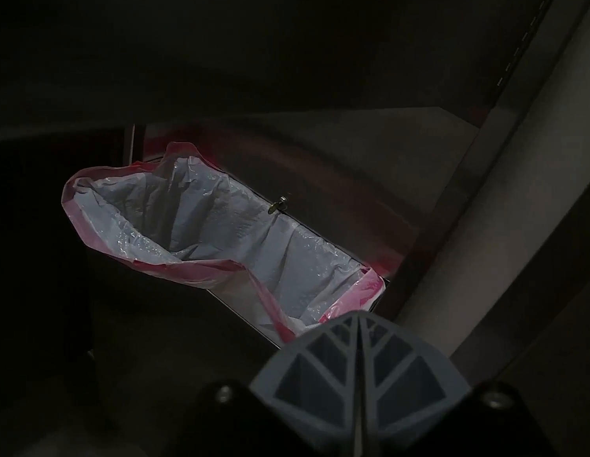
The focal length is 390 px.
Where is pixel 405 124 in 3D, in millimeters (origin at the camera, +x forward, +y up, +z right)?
(402, 115, 118)

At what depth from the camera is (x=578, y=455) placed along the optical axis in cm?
10.3

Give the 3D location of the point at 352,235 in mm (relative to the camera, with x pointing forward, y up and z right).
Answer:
(510, -10, 74)

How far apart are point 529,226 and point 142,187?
491 mm

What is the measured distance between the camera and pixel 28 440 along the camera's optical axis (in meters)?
0.825

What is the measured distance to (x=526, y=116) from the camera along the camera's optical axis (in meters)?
0.274

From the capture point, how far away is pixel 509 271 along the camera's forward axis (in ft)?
1.069

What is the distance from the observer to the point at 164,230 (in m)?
0.628

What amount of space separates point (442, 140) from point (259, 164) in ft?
0.874

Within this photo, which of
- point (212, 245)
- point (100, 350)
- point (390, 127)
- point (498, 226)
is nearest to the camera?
point (498, 226)

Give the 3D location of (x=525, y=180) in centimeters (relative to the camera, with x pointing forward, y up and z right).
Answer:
(29.0, 4.0, 19.1)

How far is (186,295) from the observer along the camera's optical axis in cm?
44.9

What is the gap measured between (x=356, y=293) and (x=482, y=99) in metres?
0.275

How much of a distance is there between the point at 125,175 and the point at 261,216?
0.631 ft

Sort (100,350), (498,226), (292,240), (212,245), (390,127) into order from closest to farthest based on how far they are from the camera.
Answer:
(498,226) → (390,127) → (292,240) → (212,245) → (100,350)

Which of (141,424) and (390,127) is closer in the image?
(390,127)

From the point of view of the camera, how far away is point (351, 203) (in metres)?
0.490

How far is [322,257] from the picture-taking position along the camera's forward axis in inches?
21.18

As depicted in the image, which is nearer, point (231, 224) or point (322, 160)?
point (322, 160)

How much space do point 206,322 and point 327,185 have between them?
22.2 cm

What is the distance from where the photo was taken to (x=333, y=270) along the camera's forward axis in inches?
20.80

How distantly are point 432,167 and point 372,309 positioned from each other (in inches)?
7.28

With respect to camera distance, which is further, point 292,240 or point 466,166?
point 292,240
